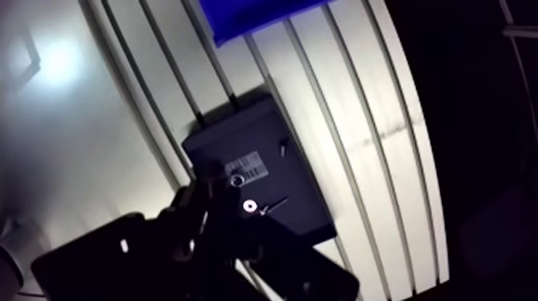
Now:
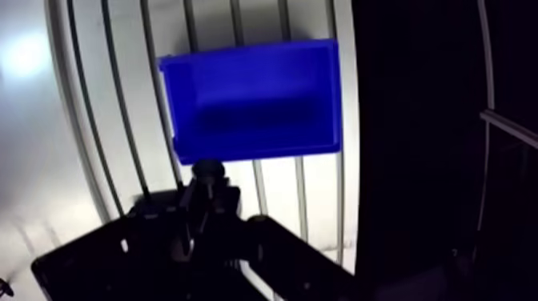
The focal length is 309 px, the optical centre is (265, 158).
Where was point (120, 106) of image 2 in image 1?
[157, 37]
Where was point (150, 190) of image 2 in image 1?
[203, 112]
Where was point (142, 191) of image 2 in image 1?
[195, 117]
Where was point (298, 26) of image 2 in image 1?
out of view
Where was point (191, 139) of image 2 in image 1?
[231, 32]
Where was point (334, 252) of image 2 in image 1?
[404, 132]
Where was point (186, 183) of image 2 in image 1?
[237, 91]
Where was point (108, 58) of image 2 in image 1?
[137, 0]
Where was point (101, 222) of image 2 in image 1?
[158, 167]
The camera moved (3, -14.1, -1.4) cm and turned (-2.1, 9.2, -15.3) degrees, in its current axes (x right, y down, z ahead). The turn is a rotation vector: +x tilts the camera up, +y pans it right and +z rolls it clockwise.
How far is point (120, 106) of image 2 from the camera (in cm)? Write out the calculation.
In image 1: (157, 37)
Lens distortion: too large to triangulate
Depth ~ 33.5 cm
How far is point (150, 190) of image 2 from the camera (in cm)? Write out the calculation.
In image 1: (203, 112)
Lens distortion: too large to triangulate
Depth ~ 37.7 cm
